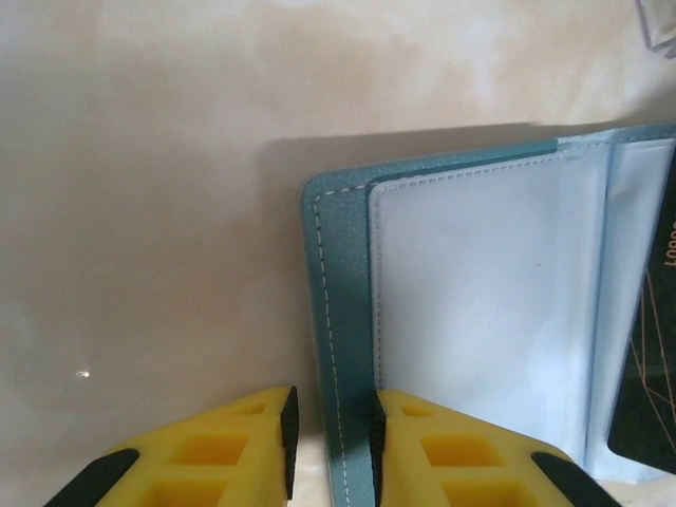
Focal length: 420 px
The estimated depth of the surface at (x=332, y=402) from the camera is 0.095 metres.
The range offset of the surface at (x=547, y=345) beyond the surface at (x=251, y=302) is 0.023 metres.
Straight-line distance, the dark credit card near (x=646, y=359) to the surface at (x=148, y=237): 0.124 metres.
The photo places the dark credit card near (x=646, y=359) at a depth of 0.107 metres.
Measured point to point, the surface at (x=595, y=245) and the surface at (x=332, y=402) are 0.076 metres apart.
